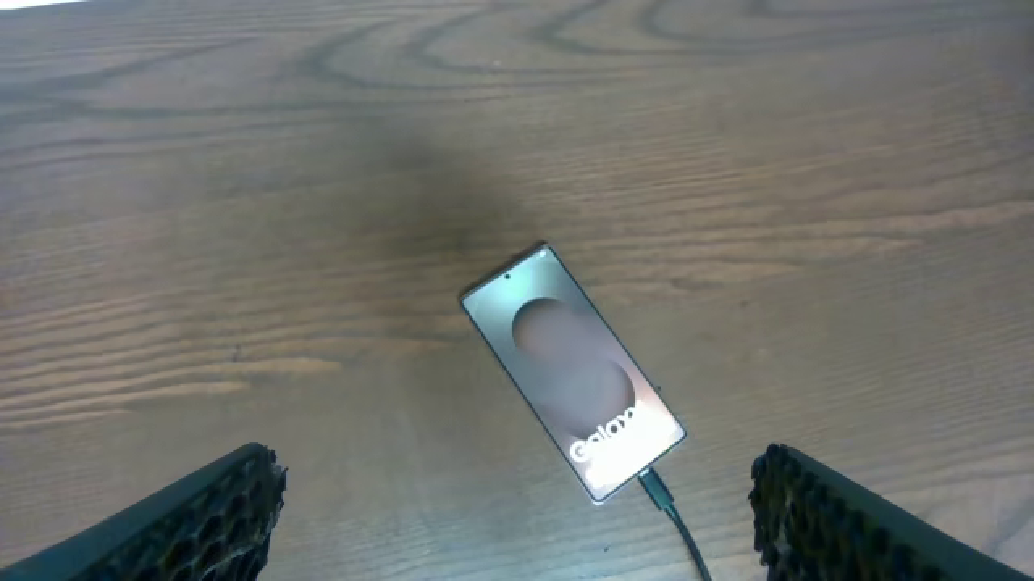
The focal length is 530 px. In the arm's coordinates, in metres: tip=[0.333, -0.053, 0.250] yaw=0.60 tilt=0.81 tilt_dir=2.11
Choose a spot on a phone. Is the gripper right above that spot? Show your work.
Phone: pixel (605, 417)
Spot straight below the gripper: (492, 479)
Error right in the image ≈ 0.072 m
Error up in the image ≈ 0.039 m
Image right, in the arm's axes = (cos(yaw), sin(yaw)) = (cos(0.60), sin(0.60)) = (0.825, 0.565)
Image up, in the arm's axes = (-sin(yaw), cos(yaw)) = (-0.565, 0.825)
Move = error right · image right + error up · image up = 0.072 · (0.825, 0.565) + 0.039 · (-0.565, 0.825) = (0.037, 0.073) m
Goal = tip + move = (0.333, -0.053) + (0.037, 0.073) = (0.370, 0.020) m
Length of the move = √(0.037² + 0.073²) = 0.082 m
Lined up (within 0.02 m)? 0.082 ≥ 0.02, so no
